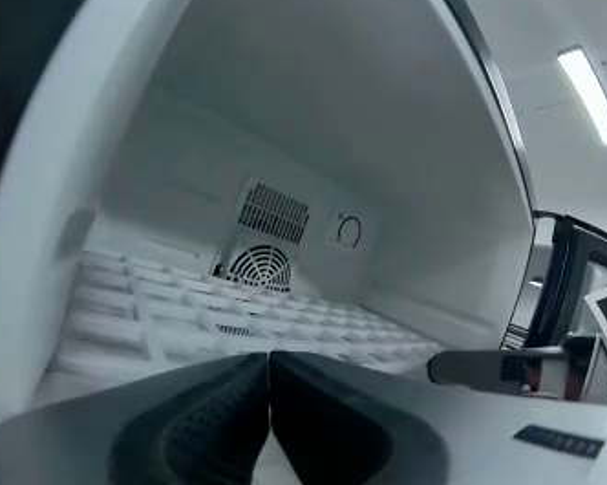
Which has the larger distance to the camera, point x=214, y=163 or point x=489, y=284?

Point x=489, y=284.

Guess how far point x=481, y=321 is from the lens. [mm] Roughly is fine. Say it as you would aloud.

Two hundred eighty-eight millimetres.

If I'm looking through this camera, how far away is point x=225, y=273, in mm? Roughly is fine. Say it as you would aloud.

Two hundred seventy-four millimetres.

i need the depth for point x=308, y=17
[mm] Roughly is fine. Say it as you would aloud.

Ninety-five millimetres.

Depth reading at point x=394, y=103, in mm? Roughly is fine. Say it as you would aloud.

One hundred forty-two millimetres.

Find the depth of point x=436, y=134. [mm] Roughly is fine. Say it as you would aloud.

One hundred fifty-nine millimetres.

